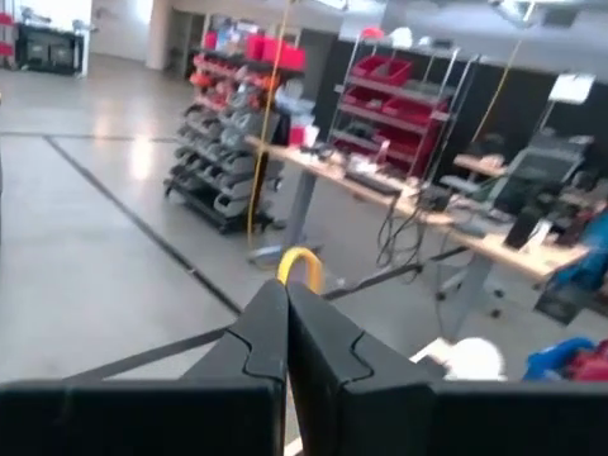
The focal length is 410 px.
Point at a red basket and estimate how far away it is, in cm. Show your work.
Location: (398, 67)
Endpoints: (356, 64), (409, 75)
Apparent size = √((409 - 356)² + (75 - 64)²) = 54 px
True size ≈ 61.6 cm
Depth = focal length · true size / apparent size = 410 · 61.6 / 54 = 467.7 cm
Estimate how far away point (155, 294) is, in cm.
221.1
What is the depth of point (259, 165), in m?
2.67
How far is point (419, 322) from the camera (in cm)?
251.1
